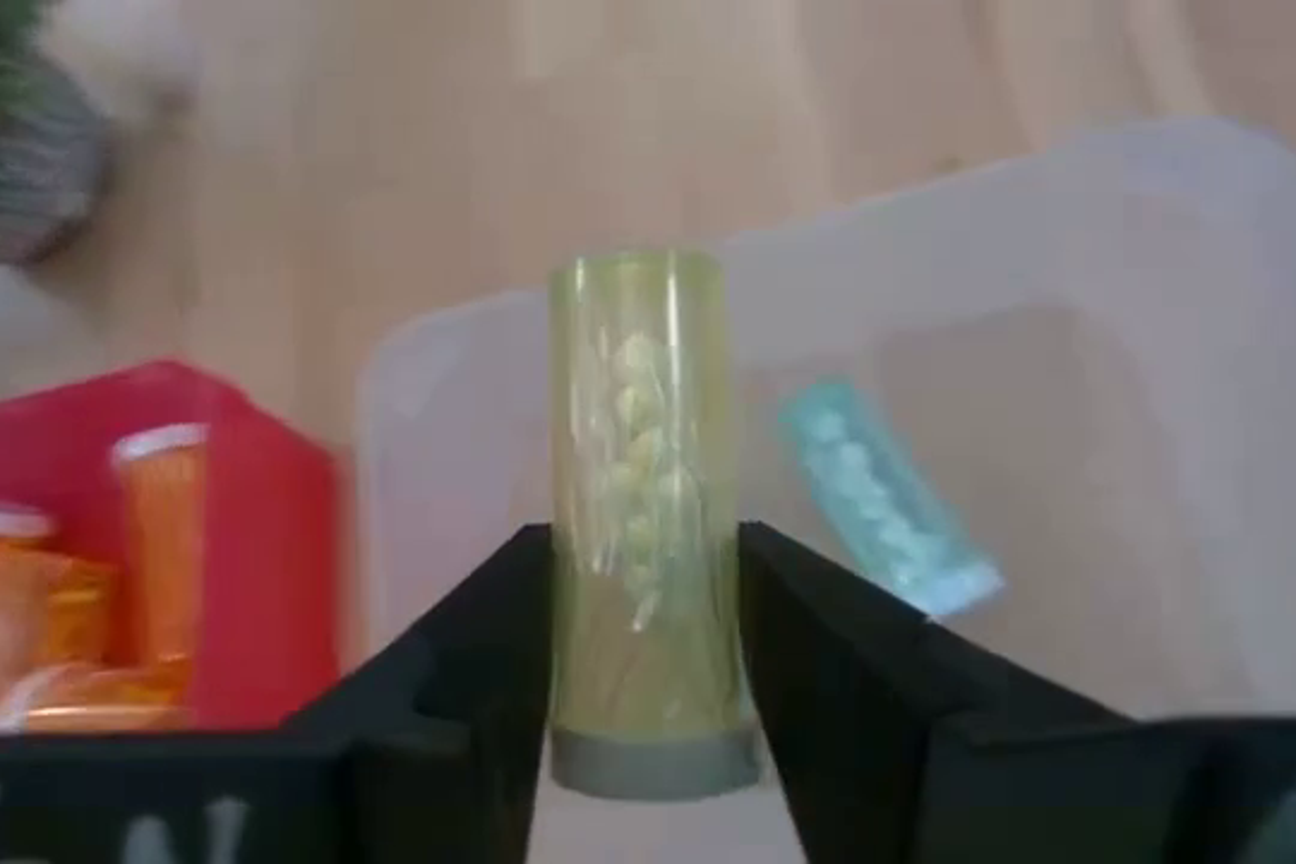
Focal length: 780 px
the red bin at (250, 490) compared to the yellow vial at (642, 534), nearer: yellow vial
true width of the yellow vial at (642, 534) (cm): 2
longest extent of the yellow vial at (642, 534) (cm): 7
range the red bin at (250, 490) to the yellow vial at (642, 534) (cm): 15
